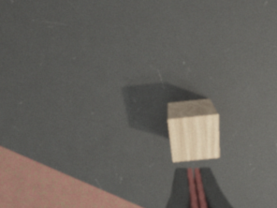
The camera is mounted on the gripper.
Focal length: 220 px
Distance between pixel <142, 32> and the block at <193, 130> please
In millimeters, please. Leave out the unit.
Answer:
117
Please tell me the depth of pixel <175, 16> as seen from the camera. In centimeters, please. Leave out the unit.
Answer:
23.5
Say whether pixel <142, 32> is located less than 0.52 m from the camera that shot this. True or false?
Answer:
True
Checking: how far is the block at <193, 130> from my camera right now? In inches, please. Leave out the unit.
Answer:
8.7
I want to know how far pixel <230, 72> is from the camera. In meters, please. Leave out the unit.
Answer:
0.245
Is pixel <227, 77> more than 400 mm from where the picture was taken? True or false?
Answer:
False
